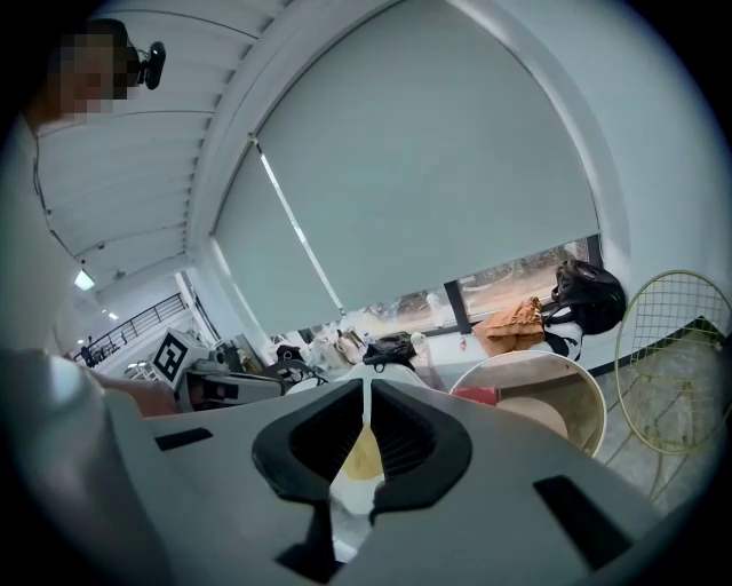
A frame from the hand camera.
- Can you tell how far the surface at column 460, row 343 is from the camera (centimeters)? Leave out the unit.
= 99
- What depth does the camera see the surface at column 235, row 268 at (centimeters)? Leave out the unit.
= 203
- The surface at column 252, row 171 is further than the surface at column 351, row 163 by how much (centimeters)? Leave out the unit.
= 35
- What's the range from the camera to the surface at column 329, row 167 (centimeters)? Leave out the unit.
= 95
